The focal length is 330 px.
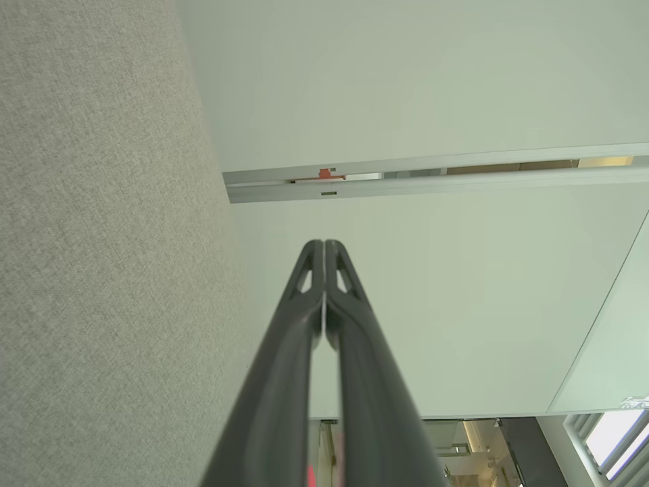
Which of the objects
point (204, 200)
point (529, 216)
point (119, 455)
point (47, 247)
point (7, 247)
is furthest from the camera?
point (529, 216)

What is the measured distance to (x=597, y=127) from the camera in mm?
670

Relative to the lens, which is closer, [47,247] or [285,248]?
[47,247]

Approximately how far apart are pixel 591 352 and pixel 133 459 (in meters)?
1.325

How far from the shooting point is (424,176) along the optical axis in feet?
2.445

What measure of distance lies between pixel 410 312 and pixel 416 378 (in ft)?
1.021

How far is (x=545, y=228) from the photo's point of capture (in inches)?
31.75

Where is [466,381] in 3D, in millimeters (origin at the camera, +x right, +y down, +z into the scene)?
(483, 465, 1138)

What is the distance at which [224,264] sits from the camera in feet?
1.316

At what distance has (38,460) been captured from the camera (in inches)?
6.10

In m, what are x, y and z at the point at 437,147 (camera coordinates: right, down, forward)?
(0.241, -0.206, 0.703)

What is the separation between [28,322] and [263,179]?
24.85 inches

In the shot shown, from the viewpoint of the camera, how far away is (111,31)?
0.212 meters

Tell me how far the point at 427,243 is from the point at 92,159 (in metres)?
0.757

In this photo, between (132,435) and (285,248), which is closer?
(132,435)

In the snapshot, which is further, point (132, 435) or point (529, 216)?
point (529, 216)

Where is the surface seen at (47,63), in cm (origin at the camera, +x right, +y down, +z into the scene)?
(-14.8, -9.6, 16.2)

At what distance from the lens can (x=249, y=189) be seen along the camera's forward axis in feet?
2.516

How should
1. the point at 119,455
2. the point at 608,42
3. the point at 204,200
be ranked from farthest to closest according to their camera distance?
the point at 608,42 > the point at 204,200 > the point at 119,455

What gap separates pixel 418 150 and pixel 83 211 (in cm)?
65.1

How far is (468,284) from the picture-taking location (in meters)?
0.905

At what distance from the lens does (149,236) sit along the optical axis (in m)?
0.247

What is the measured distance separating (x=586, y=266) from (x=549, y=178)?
0.304 metres
